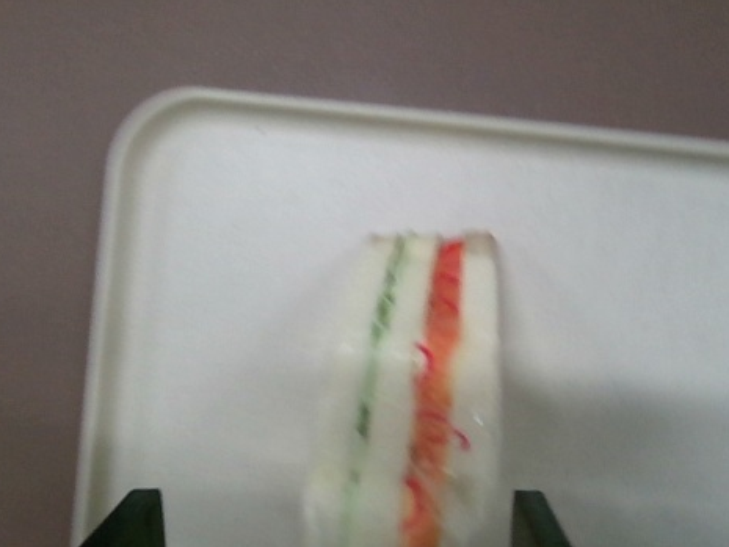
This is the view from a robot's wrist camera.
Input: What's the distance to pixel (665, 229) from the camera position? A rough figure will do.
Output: Pixel (665, 229) sits about 22 cm away.
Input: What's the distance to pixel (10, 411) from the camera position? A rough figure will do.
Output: Pixel (10, 411) sits about 26 cm away.
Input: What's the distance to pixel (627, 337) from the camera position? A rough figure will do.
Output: Pixel (627, 337) sits about 22 cm away.
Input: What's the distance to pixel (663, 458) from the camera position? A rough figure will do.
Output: Pixel (663, 458) sits about 22 cm away.
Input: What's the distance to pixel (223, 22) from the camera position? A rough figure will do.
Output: Pixel (223, 22) sits about 25 cm away.
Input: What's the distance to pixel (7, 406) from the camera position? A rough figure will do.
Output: Pixel (7, 406) sits about 26 cm away.
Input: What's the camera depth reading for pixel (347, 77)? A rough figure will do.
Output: I'd estimate 24 cm.
